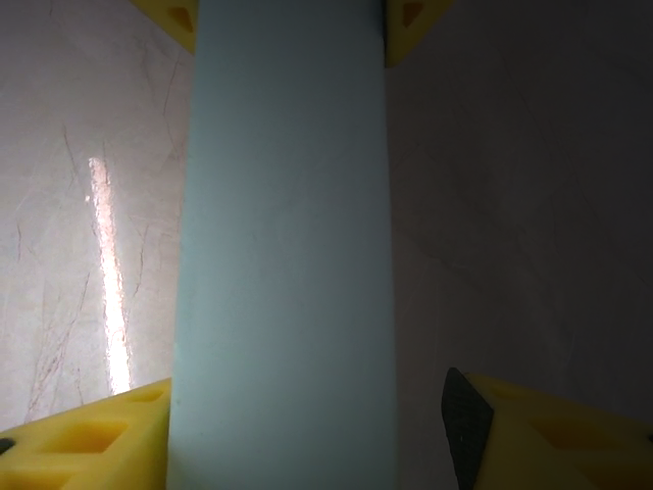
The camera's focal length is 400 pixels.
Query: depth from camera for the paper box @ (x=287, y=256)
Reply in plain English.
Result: It's 7.8 cm away.
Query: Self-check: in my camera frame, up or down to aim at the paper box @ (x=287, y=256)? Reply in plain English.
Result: Camera frame says up.
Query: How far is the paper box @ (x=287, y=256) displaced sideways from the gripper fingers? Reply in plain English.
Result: Just about 0.8 cm to the left.
